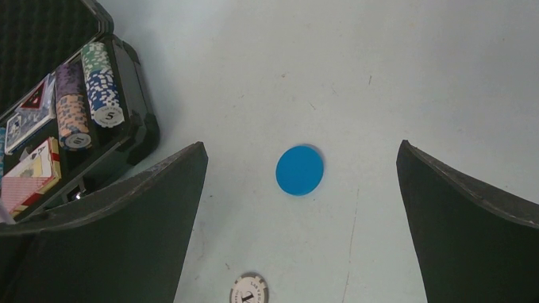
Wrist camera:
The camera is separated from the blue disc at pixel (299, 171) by 34.2 cm.
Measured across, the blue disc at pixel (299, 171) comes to 5.0 cm.
